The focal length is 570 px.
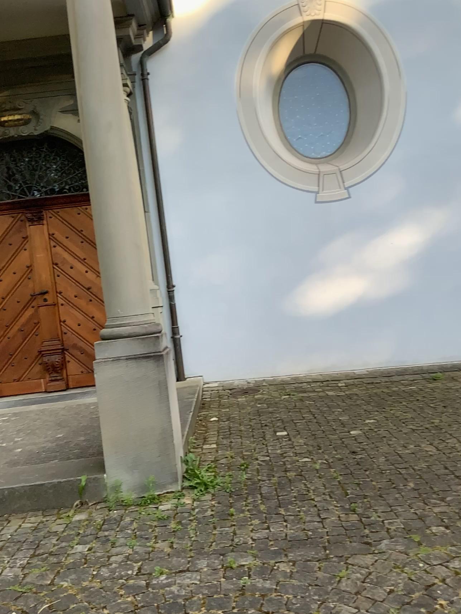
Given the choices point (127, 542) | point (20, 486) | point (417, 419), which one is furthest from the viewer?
point (417, 419)

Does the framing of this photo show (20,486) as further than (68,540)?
Yes

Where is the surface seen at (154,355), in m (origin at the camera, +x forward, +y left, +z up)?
(3.35, 0.45, -0.28)

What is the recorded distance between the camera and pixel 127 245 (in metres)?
3.39

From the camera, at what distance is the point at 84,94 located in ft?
11.1

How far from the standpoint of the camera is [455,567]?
7.31 feet

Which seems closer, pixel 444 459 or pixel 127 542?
pixel 127 542

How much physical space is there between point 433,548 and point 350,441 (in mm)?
1641

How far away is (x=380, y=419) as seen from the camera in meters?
4.58

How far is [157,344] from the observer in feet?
11.1

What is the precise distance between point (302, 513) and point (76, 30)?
297 centimetres

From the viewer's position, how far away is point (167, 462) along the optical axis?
3388mm

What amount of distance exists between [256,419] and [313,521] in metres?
2.21

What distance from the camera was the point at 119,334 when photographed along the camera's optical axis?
335cm

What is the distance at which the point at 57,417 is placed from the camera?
4.63 meters

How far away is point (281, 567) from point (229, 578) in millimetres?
217

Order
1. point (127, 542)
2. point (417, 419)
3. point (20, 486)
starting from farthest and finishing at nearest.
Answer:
point (417, 419) > point (20, 486) > point (127, 542)

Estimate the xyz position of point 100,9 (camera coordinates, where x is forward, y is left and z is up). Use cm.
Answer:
(338, 76, 175)

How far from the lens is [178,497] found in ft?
10.5

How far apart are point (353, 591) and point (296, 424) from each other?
2527mm

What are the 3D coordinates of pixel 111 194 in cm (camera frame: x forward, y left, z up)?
(335, 70, 66)

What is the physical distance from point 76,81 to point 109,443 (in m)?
2.13
